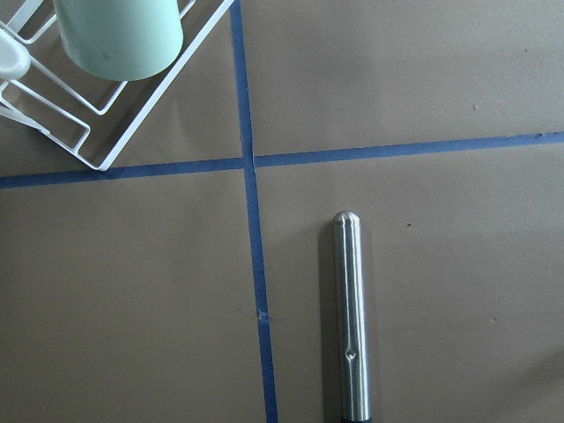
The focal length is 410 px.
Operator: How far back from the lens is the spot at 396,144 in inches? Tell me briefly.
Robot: It's about 14.3 in away.
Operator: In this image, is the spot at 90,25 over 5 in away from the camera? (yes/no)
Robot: Yes.
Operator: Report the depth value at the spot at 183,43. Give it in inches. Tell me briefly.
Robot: Approximately 13.8 in.
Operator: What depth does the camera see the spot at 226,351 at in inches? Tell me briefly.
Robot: It's roughly 13.9 in from the lens.
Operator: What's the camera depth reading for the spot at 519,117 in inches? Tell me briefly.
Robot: It's 14.5 in away.
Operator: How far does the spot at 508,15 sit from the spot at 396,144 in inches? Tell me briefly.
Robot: Estimated: 6.2 in.
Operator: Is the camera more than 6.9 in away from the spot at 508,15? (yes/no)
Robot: Yes.
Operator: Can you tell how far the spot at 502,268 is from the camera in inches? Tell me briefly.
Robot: The camera is 14.5 in from the spot at 502,268.
